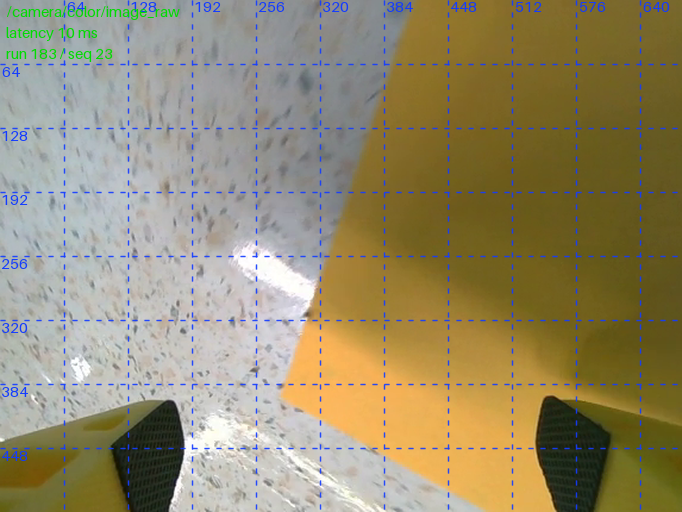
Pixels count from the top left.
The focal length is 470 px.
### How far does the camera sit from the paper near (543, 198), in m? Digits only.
0.097

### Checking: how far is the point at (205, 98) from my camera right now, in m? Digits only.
0.122

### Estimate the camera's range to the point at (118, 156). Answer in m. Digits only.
0.137

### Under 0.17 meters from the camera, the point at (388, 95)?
yes

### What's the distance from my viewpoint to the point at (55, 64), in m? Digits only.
0.138

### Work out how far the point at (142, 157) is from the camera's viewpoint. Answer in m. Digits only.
0.134

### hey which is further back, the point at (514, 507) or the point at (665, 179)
point at (514, 507)

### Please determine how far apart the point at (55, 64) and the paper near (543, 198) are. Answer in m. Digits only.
0.141

